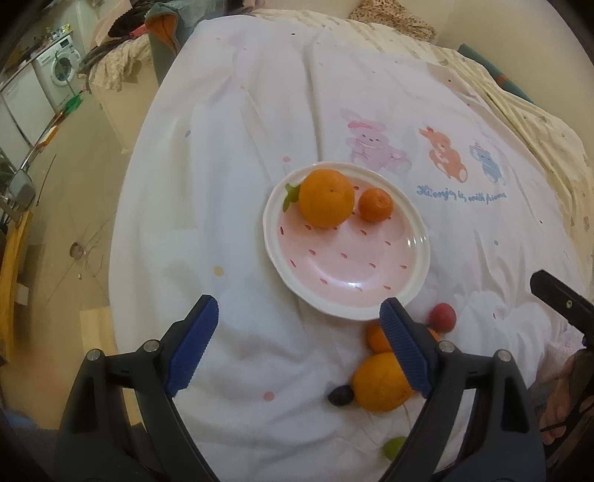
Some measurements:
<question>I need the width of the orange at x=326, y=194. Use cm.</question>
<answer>5.8</answer>
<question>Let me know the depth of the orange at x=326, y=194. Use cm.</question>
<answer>22.6</answer>
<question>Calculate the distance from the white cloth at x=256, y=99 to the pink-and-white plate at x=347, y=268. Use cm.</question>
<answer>30.4</answer>
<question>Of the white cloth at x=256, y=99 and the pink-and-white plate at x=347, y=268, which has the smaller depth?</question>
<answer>pink-and-white plate</answer>
